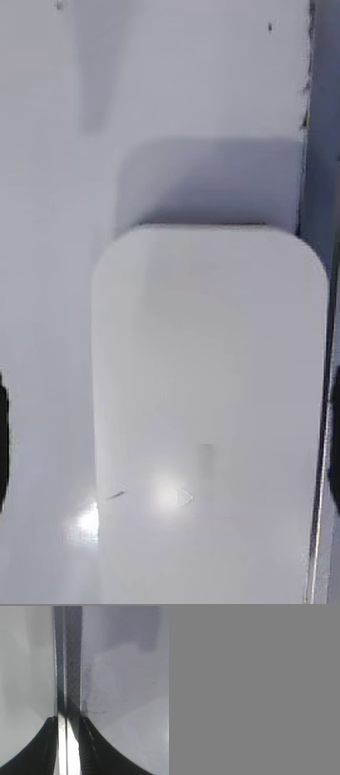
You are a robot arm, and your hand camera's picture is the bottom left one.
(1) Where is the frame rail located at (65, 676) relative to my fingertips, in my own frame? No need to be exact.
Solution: In the tool frame, the frame rail located at (65, 676) is offset from the fingertips by 2 mm left, 38 mm up and 4 mm forward.
